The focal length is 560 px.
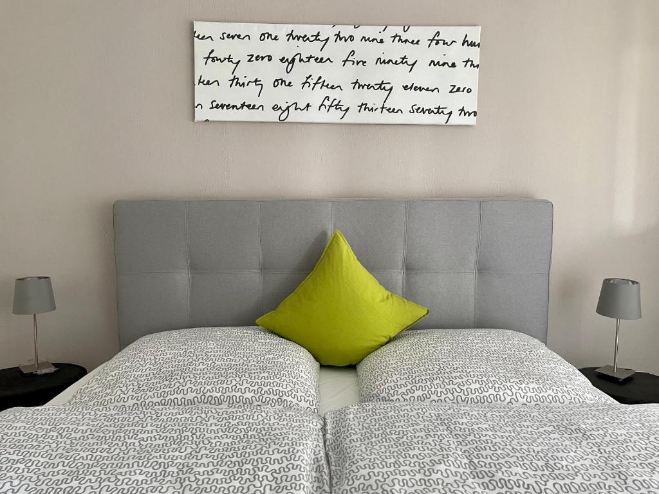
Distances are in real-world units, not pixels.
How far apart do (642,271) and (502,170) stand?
83cm

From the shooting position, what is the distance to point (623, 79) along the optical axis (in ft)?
8.23

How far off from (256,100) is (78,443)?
164cm

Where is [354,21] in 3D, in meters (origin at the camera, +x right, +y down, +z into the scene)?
(0.11, -1.00, 2.48)

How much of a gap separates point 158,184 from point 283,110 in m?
0.66

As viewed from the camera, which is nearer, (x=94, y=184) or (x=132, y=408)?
(x=132, y=408)

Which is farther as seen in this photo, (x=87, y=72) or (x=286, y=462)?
(x=87, y=72)

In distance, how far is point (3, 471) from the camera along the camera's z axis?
1.19 m

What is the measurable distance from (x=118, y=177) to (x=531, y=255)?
1.87 metres

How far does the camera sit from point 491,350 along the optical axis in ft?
6.46

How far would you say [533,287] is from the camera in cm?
244

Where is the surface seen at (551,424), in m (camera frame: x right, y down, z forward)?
(0.57, 0.46, 1.43)

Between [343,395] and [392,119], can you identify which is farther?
[392,119]

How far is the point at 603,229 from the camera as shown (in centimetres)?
259

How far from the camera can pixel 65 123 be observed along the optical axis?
8.14 ft

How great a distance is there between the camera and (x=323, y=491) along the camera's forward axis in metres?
1.22

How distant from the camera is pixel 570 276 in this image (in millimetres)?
2613

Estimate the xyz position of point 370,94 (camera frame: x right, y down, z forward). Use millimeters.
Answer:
(183, -680, 2492)

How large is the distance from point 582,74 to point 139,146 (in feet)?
6.62

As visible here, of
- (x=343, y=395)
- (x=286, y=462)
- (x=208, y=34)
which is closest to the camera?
(x=286, y=462)

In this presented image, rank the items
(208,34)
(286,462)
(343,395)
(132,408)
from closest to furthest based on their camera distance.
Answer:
(286,462)
(132,408)
(343,395)
(208,34)

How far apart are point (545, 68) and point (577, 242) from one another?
31.9 inches

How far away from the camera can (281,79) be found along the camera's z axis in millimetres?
2473
